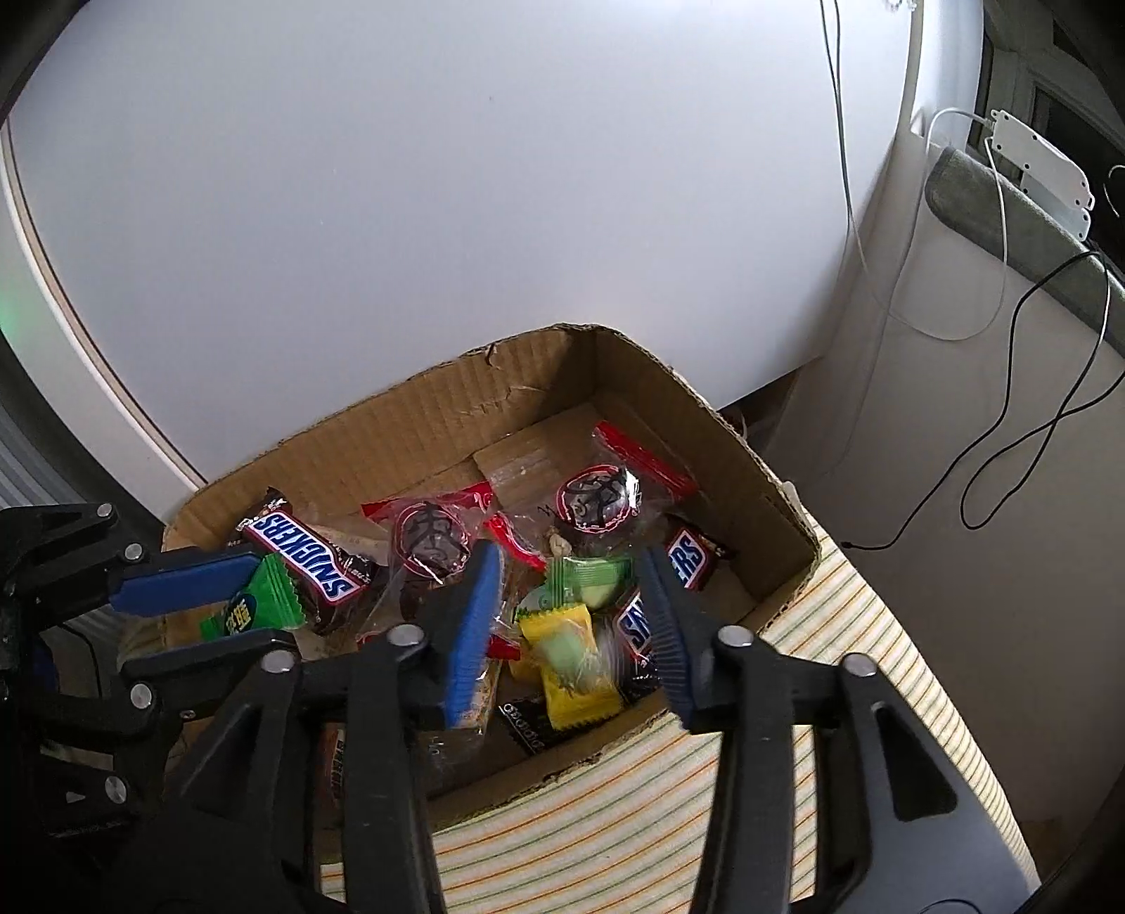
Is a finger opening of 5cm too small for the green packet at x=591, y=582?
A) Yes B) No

B) No

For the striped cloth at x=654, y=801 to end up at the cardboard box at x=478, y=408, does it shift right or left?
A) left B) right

A) left

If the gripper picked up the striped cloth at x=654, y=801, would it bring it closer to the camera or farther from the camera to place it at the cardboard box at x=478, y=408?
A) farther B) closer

A) farther

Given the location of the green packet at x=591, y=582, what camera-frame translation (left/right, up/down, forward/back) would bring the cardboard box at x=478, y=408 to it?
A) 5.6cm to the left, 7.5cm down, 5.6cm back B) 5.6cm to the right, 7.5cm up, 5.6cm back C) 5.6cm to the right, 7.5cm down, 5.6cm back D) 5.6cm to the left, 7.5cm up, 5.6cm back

C) 5.6cm to the right, 7.5cm down, 5.6cm back

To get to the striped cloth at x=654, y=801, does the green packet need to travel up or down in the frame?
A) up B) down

B) down

